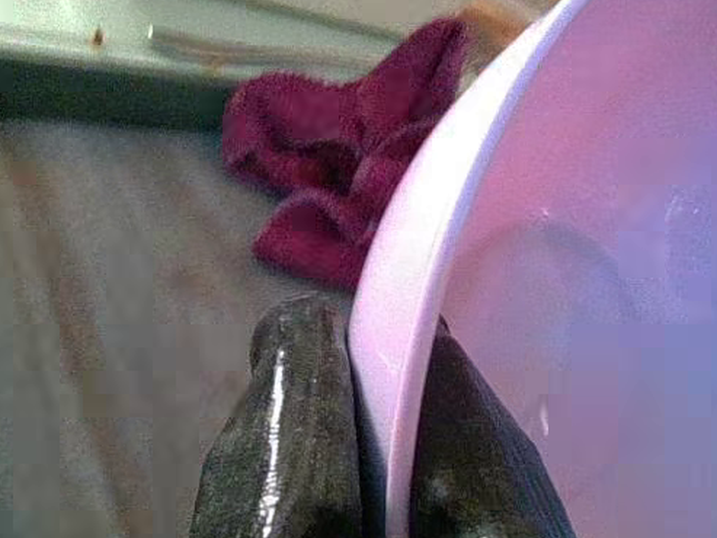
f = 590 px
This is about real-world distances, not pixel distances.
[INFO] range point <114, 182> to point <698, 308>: 17 cm
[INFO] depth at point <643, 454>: 14 cm
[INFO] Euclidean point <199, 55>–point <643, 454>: 20 cm
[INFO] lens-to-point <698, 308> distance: 14 cm
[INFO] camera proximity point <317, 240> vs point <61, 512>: point <61, 512>
